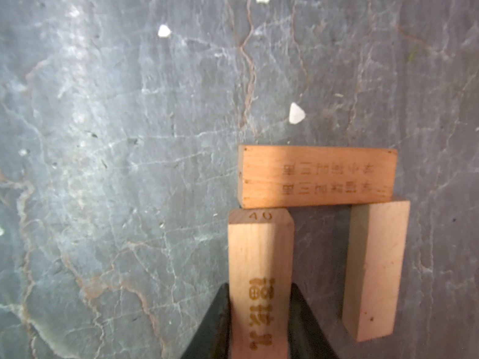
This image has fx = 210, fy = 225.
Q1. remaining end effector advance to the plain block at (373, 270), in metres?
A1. About 0.016 m along the axis.

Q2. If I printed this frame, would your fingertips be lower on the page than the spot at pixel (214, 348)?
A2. Nope.

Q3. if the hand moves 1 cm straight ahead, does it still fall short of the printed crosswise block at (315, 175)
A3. yep

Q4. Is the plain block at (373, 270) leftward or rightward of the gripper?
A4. Hmm, right.

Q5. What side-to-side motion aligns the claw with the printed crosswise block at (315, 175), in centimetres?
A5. Approximately 2.6 cm right.

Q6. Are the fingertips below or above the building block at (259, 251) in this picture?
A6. The fingertips appear below the building block at (259, 251) in the picture.

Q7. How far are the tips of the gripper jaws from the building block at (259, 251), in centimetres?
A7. Around 3.1 cm to the building block at (259, 251).

